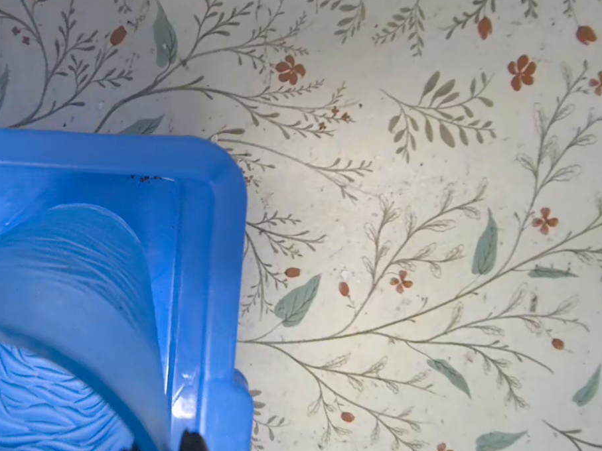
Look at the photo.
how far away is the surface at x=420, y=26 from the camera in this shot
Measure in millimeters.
263 millimeters
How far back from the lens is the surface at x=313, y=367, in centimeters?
27.1 centimeters
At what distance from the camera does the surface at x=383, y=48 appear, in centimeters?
25.8 centimeters
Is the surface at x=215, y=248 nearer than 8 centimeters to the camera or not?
no
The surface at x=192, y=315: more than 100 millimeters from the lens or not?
yes
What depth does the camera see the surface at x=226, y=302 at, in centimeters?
15.0 centimeters
